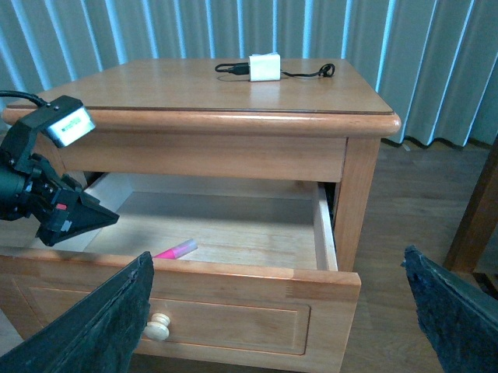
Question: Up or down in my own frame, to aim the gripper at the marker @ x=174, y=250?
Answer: down

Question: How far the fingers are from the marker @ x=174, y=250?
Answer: roughly 13.7 inches

